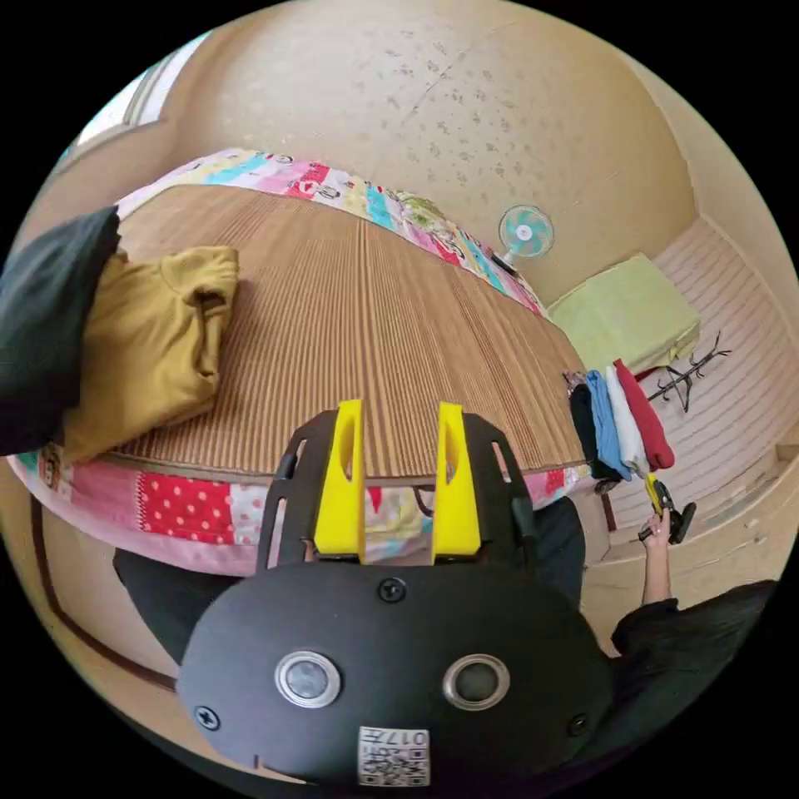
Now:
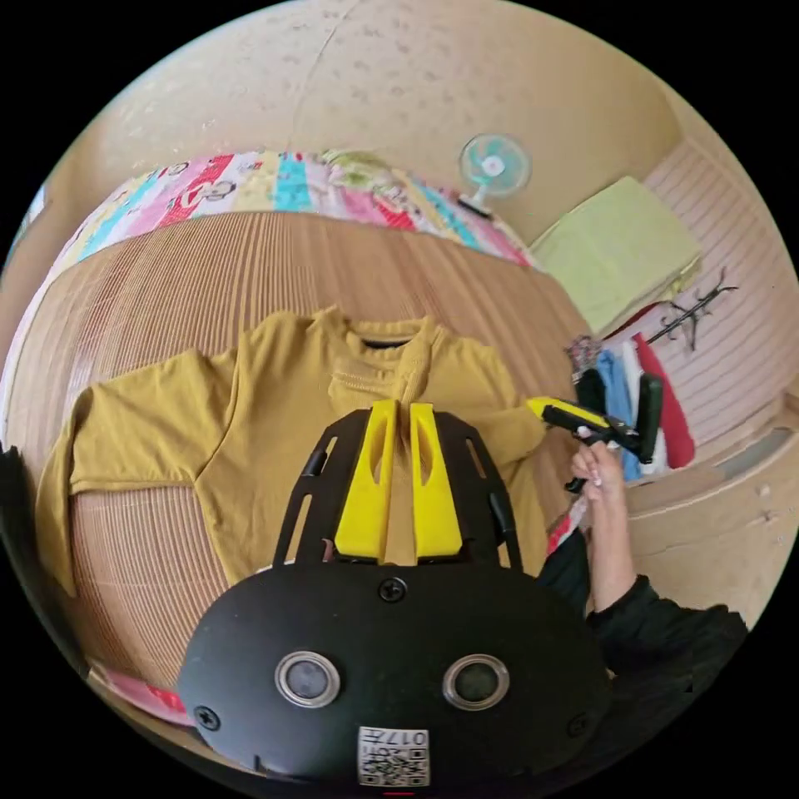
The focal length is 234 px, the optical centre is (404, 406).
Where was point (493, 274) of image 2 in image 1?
[512, 311]
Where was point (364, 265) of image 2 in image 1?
[430, 277]
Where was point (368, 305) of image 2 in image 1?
[432, 298]
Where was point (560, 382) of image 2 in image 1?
[557, 396]
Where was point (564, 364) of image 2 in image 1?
[561, 384]
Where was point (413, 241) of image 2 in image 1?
[459, 274]
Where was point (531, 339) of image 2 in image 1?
[534, 357]
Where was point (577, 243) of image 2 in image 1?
[587, 308]
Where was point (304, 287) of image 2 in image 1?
[395, 274]
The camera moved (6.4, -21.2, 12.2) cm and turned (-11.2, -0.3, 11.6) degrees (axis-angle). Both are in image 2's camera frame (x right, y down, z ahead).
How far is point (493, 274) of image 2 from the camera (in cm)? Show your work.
Match in image 1: (512, 311)
Lens distortion: too large to triangulate
Estimated depth ≈ 60.1 cm
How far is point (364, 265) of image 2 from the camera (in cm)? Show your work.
Match in image 1: (430, 277)
Lens distortion: too large to triangulate
Estimated depth ≈ 39.4 cm
